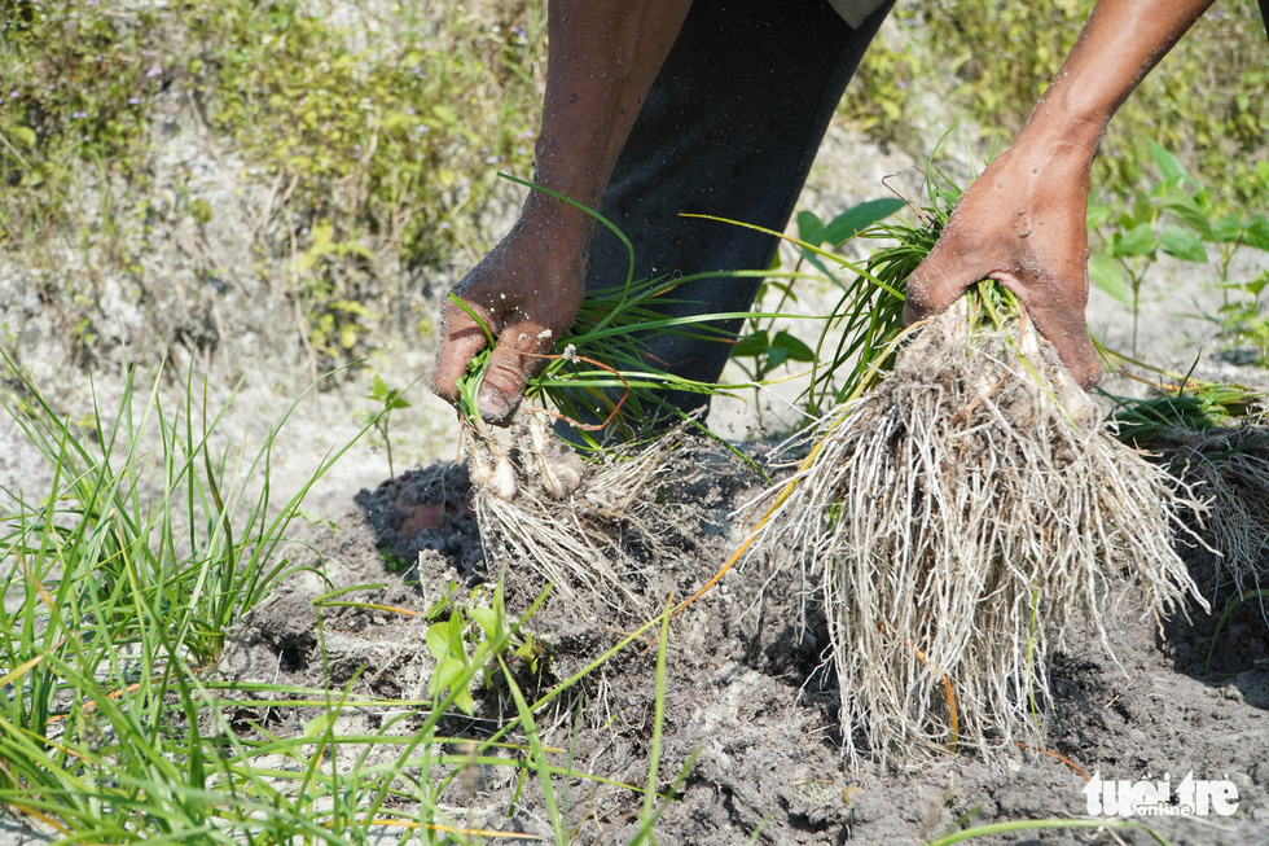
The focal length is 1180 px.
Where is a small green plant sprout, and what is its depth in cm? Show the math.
Pixel: (469, 640)
Edge pixels: (442, 697), (499, 581)
Size in the image = sqrt((499 - 442)^2 + (697 - 581)^2) = 129 px
True size ≈ 6.5 cm
Distance from the camera = focal length * true size / size in the image = 1180 * 6.5 / 129 = 59.5 cm
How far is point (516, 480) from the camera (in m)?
0.621
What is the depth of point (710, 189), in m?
0.808
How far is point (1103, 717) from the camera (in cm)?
58.7
